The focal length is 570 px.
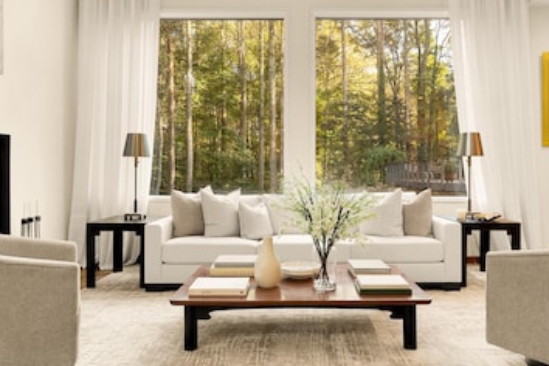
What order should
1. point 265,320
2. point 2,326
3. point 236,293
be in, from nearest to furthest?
point 2,326 → point 236,293 → point 265,320

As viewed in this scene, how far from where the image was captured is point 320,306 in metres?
2.87

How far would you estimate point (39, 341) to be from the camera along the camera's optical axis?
2.41m

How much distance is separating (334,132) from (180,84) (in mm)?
1663

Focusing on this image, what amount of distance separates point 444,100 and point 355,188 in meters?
1.29

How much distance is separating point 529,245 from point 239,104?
317 cm

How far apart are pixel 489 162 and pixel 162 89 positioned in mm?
3364

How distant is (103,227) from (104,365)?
2.06 metres

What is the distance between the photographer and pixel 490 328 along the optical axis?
8.54ft

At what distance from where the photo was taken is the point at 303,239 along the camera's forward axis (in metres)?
4.54

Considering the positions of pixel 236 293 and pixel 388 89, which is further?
pixel 388 89

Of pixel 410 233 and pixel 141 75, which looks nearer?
pixel 410 233

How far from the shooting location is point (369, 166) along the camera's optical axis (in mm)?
5779

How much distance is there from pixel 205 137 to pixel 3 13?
2212 millimetres

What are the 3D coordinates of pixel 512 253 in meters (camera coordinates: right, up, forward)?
(1.06, -0.31, 2.49)

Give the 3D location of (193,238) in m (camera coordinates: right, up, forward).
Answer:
(-0.66, -0.45, 4.64)

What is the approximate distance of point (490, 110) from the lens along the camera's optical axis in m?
5.44

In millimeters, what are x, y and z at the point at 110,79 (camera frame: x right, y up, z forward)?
(-1591, 1007, 5551)

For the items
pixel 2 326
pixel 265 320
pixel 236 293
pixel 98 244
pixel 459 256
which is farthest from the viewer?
pixel 98 244

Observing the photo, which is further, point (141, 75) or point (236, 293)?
point (141, 75)

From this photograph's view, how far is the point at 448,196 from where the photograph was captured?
5700 mm

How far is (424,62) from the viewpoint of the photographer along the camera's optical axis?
18.9 ft

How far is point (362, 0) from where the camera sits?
569 cm
